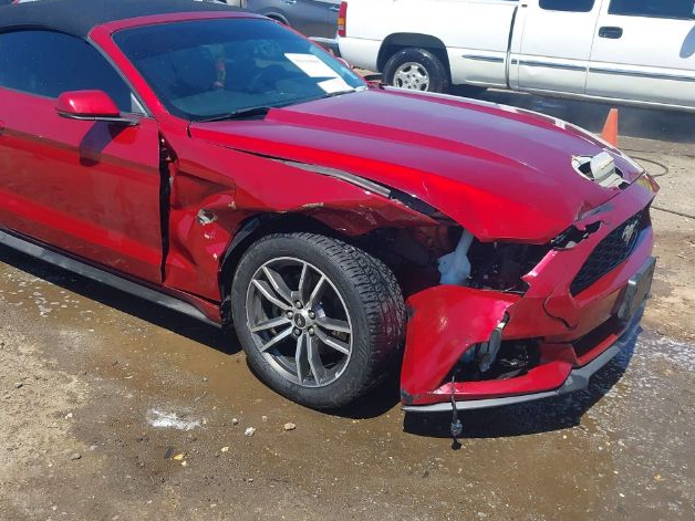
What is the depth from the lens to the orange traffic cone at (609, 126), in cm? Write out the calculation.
Opposite edges: (612, 107), (611, 145)
Actual span across the view ~ 26.0 cm
Span in pixels = sqrt((612 - 611)**2 + (145 - 107)**2) = 38 px
Focal length ~ 740 px
Distance from the camera = focal length * actual span / span in pixels = 740 * 26.0 / 38 = 506.3 cm
